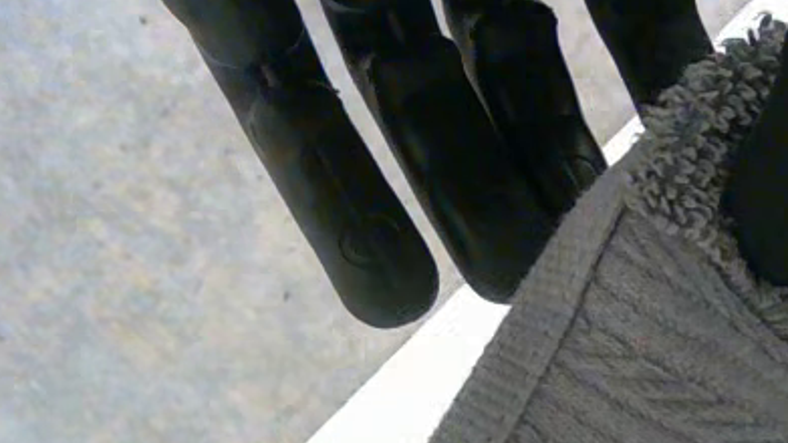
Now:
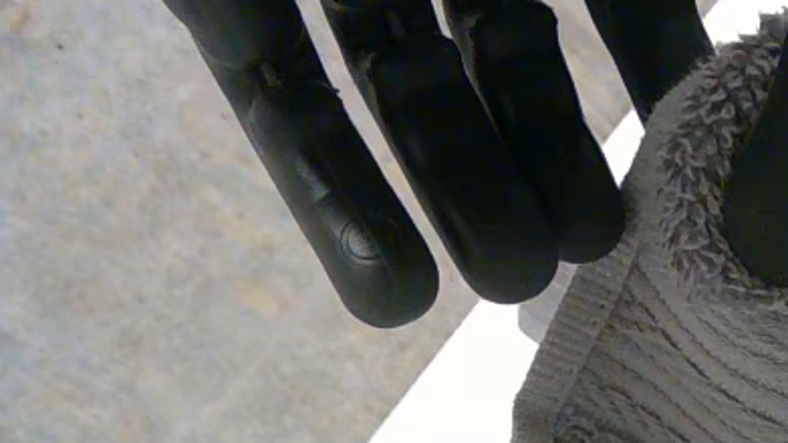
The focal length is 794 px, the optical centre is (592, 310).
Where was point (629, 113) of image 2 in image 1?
hidden
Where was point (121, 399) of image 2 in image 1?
out of view
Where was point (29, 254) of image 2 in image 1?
out of view
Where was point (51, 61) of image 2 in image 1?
out of view
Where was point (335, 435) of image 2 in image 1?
out of view
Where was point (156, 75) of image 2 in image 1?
[52, 96]
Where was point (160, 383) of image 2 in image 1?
[6, 430]
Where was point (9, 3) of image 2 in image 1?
out of view
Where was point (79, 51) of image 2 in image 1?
out of view
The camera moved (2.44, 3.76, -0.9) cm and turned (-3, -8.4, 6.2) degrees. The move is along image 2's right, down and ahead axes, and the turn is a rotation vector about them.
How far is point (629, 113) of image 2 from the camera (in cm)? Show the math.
Same point in image 1: hidden, so can't triangulate
Depth ≈ 73.0 cm
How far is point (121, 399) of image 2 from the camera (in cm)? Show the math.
Same point in image 1: out of view, so can't triangulate
Depth ≈ 63.9 cm
